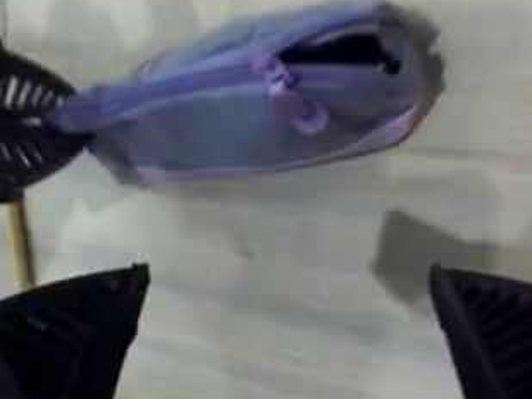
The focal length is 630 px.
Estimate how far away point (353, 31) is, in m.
0.285
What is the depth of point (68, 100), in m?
0.341
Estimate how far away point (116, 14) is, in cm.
44.0
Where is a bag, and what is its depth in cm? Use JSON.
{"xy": [293, 92], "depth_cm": 29.0}
